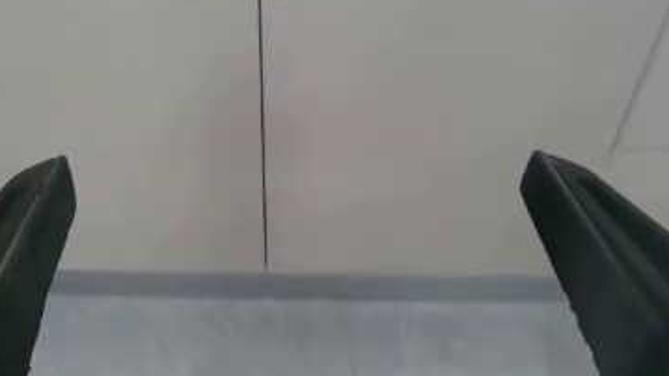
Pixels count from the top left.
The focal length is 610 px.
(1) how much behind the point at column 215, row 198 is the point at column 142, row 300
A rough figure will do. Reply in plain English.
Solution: From the camera, the point at column 142, row 300 is more distant than the point at column 215, row 198 by 18 cm.
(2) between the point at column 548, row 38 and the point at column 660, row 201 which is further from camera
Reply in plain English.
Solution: Checking the point at column 548, row 38 against the point at column 660, row 201, the farther from the camera turns out to be the point at column 660, row 201.
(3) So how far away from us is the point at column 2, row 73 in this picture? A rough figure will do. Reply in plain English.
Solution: The point at column 2, row 73 lies at roughly 64 cm from the camera.
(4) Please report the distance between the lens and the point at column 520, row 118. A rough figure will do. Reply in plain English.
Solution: The point at column 520, row 118 is at a depth of 73 cm.
